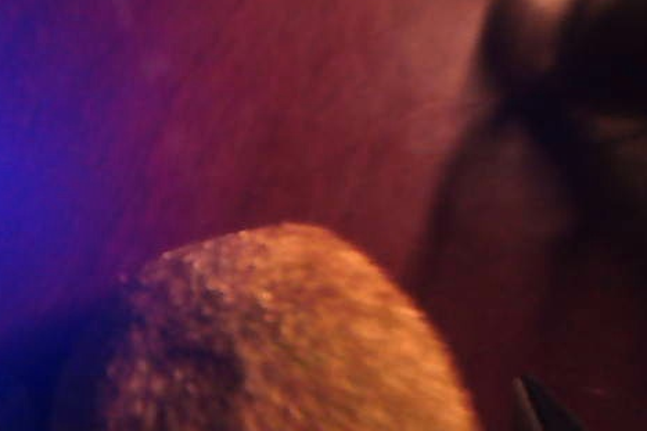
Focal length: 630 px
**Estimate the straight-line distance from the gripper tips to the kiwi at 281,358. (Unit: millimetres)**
about 5 millimetres

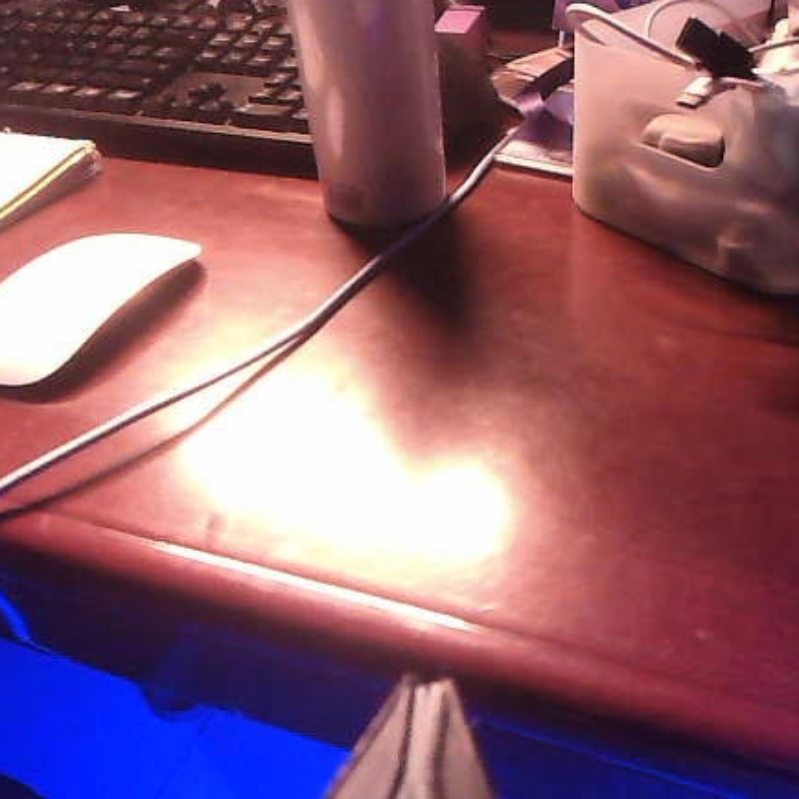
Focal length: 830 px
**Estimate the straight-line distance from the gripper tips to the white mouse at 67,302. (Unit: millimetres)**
about 323 millimetres

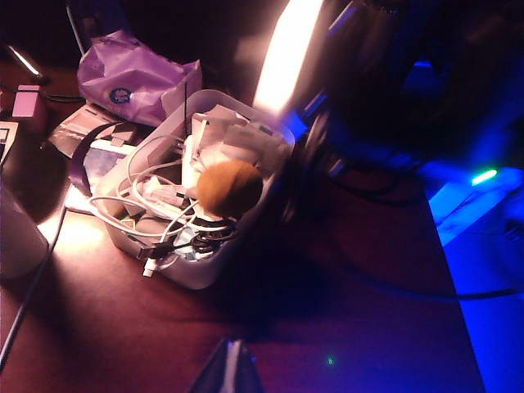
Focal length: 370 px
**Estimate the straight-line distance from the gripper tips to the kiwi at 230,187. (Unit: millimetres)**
about 273 millimetres

